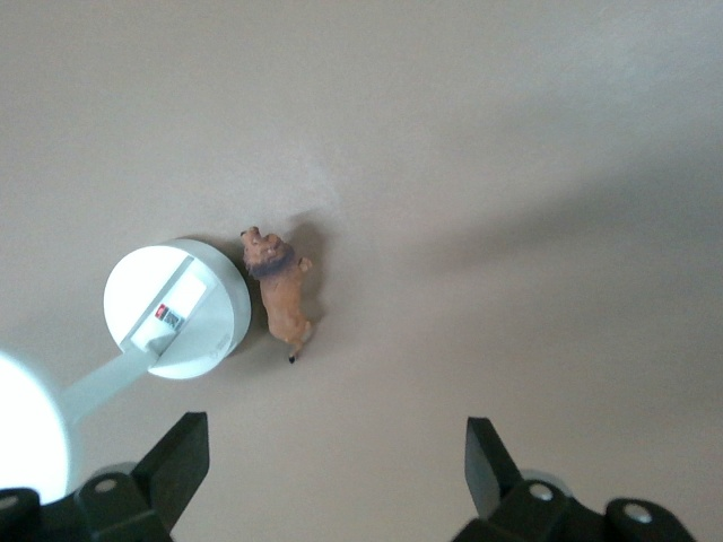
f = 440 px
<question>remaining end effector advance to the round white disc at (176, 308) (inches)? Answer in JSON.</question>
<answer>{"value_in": 8.1}</answer>
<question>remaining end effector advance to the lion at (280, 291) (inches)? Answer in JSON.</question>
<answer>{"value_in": 6.4}</answer>
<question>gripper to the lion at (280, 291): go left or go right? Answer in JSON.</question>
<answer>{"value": "left"}</answer>
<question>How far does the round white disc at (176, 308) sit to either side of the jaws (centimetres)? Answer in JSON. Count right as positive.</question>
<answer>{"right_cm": -14.9}</answer>
